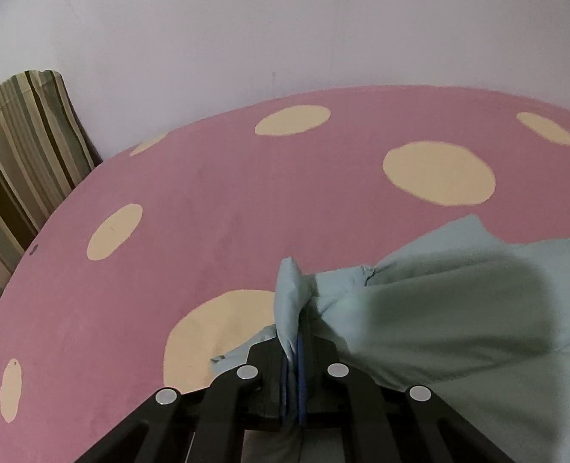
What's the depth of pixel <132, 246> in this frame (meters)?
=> Approximately 0.25 m.
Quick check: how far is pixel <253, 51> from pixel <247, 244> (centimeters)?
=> Approximately 42 cm.
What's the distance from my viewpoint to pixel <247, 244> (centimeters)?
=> Approximately 20 cm.
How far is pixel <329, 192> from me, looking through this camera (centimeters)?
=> Approximately 22 cm.
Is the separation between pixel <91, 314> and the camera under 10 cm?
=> No.
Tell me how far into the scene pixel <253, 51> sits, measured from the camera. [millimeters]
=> Approximately 418 mm.
